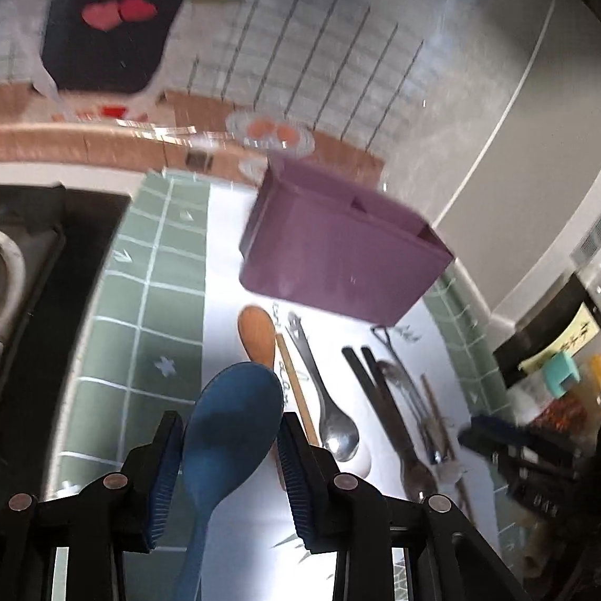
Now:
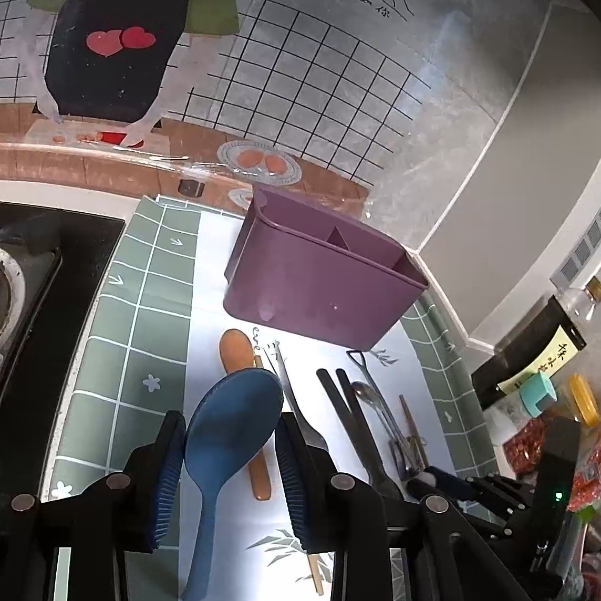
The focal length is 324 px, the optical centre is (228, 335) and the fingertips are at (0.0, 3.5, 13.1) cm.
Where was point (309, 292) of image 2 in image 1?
[330, 266]
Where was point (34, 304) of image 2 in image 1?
[34, 286]
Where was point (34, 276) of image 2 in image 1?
[34, 257]
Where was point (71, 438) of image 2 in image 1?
[77, 430]
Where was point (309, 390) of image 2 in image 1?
[334, 368]
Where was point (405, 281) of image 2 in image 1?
[430, 252]
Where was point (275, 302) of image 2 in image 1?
[294, 277]
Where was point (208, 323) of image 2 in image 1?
[224, 299]
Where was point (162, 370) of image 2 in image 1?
[175, 352]
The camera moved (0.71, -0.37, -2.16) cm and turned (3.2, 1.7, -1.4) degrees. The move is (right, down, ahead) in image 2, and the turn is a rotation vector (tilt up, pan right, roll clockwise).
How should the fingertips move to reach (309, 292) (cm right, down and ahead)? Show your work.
In image 1: (330, 266)
Lens distortion: too large to triangulate
Estimated depth ≈ 28.1 cm
Right of the camera ≈ 7.2 cm
Down from the camera ≈ -3.8 cm
From the fingertips = (right, down, depth) − fingertips = (7.2, -3.8, 28.1) − (0.0, 3.5, 13.1) = (7.2, -7.3, 15.0) cm
Is that point where the fingertips would close? no
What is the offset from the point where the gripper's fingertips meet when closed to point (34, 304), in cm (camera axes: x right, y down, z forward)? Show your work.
In image 1: (34, 286)
Lens distortion: too large to triangulate
Estimated depth ≈ 23.2 cm
Right of the camera ≈ -16.0 cm
Down from the camera ≈ -2.5 cm
From the fingertips = (right, down, depth) − fingertips = (-16.0, -2.5, 23.2) − (0.0, 3.5, 13.1) = (-16.0, -6.0, 10.1) cm
Is that point where the fingertips would close? no
